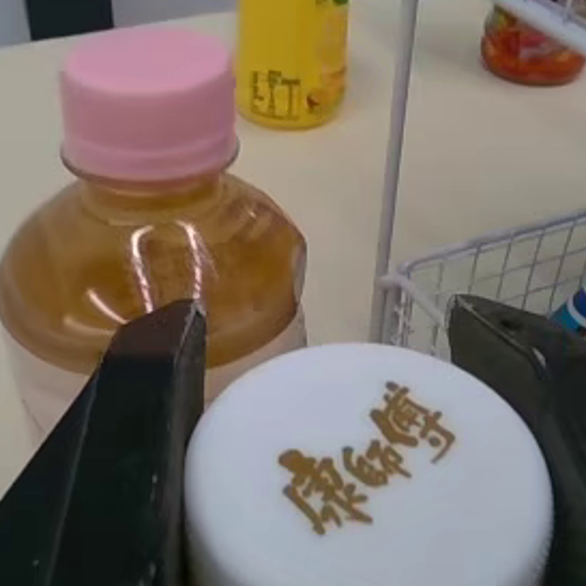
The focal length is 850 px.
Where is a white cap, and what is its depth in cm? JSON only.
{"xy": [372, 535], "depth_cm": 6.5}
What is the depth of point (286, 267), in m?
0.156
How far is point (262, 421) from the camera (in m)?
0.075
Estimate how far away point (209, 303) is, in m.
0.145
